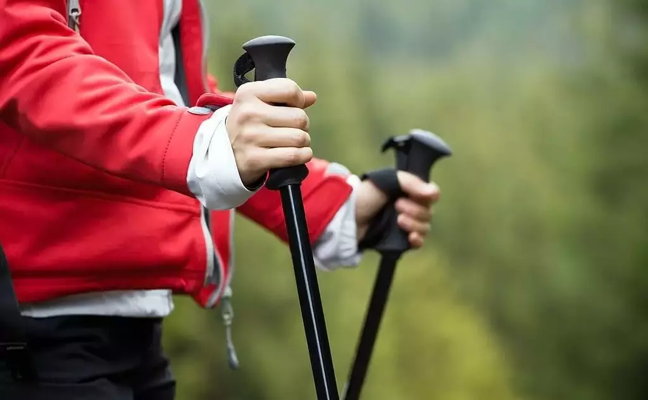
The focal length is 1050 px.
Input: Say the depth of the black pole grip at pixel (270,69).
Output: About 982 mm
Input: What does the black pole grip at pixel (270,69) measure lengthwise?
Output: About 140 mm
